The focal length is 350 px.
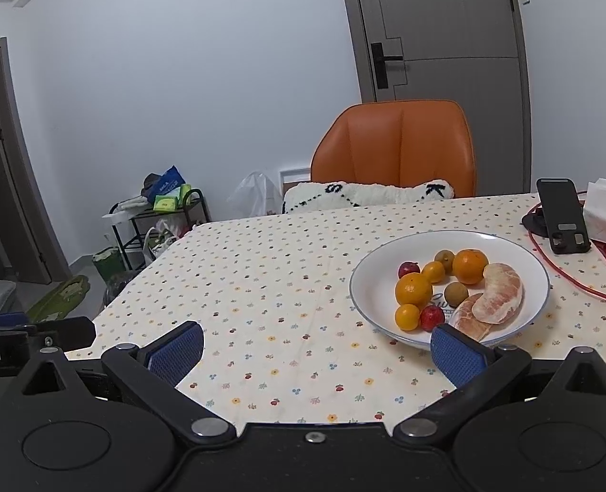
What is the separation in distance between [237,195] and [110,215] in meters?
0.90

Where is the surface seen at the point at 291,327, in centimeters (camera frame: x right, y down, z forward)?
(-1.2, 8.8, 37.7)

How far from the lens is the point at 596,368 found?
6.2 cm

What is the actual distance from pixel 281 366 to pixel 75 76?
2544 millimetres

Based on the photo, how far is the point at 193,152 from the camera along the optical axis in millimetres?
1990

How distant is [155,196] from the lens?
1.96 m

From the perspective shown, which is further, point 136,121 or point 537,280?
point 136,121

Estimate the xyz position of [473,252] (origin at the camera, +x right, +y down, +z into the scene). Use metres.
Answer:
(0.183, 0.008, 0.353)

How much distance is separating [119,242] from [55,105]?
46.98 inches

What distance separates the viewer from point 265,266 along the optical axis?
51.5cm

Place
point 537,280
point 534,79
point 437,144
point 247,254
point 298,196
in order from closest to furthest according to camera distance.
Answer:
1. point 537,280
2. point 247,254
3. point 437,144
4. point 298,196
5. point 534,79

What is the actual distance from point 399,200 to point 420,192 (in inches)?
2.31

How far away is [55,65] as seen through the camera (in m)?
1.86

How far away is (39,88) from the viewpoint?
1.97 m

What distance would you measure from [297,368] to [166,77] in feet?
6.57

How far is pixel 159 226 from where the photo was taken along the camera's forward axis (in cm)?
197.5

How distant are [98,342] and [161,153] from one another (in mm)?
1871

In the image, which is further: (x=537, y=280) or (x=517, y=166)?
(x=517, y=166)

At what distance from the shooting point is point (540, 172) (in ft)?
4.78

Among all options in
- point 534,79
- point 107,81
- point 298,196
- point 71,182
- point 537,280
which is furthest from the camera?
point 71,182

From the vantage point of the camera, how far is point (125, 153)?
6.843ft

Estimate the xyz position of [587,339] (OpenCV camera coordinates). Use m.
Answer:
(0.266, 0.090, 0.247)

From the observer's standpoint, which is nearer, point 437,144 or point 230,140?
point 437,144
